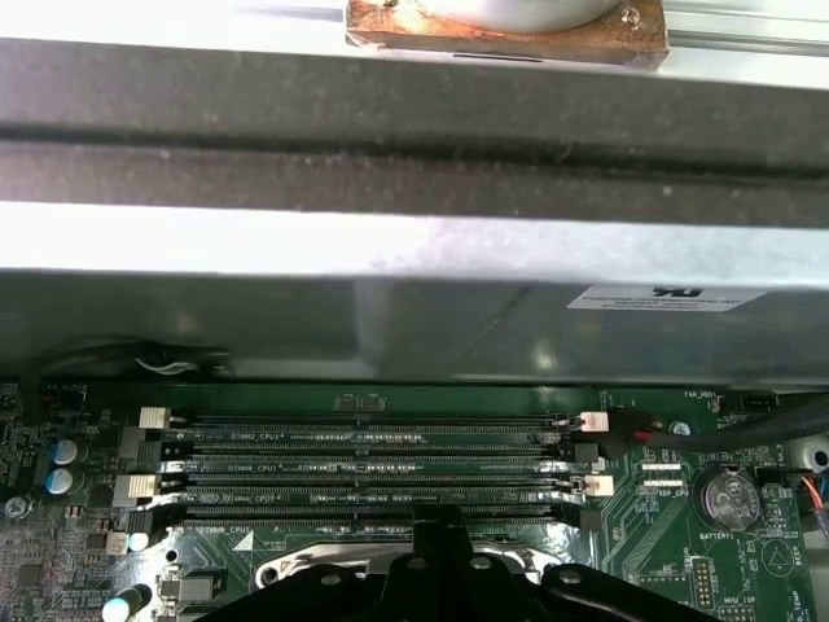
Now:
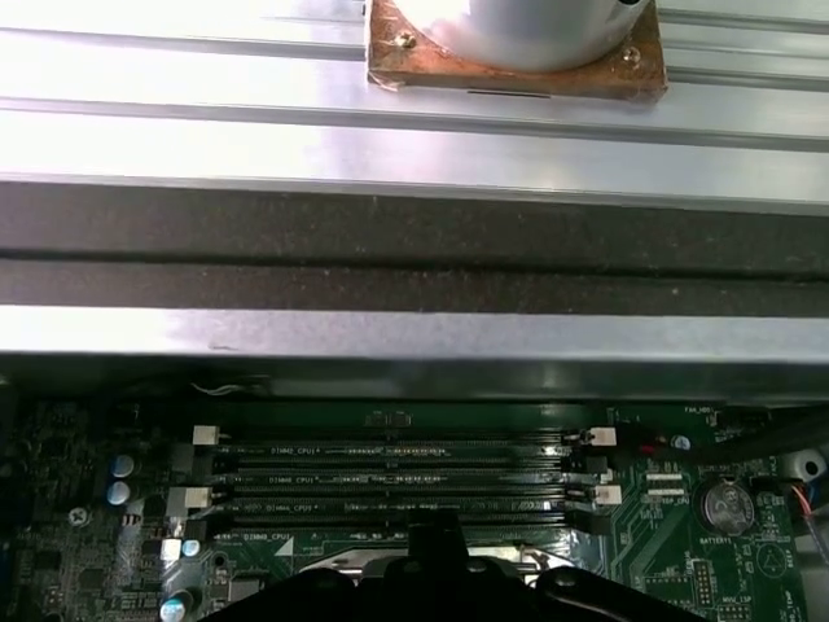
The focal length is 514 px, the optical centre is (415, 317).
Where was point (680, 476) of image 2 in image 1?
[679, 466]
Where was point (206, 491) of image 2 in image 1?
[153, 479]
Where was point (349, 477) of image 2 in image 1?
[315, 465]
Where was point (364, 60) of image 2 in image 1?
[342, 20]
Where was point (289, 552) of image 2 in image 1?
[248, 547]
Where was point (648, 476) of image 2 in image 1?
[643, 466]
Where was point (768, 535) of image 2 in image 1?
[774, 531]
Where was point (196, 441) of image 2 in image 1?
[143, 424]
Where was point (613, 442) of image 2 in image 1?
[605, 428]
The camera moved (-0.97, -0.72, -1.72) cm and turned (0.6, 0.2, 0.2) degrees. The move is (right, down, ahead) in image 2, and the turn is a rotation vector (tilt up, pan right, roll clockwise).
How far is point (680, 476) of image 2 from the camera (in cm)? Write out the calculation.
In image 1: (679, 466)
Lens distortion: small
Corrected for the turn = (679, 466) rotated by (-0.6, -0.2, -0.2) degrees = (678, 471)
Disparity in y = 471 - 476 = -5 px, too small to triangulate
Depth: about 20.3 cm
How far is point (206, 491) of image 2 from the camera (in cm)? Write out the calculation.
In image 1: (153, 479)
Lens distortion: small
Corrected for the turn = (153, 479) rotated by (-0.6, -0.2, -0.2) degrees = (150, 486)
Disparity in x = 150 - 206 = -56 px
Pixels from centre = 150 - 415 = -265 px
Depth = (focal length * move right - pixels from centre * move ahead) / disparity = (514 * (-0.97) - (-265) * (-1.72)) / (-56) = (-498.58 - 455.8) / (-56) = -954.38 / (-56) = 17.0 cm
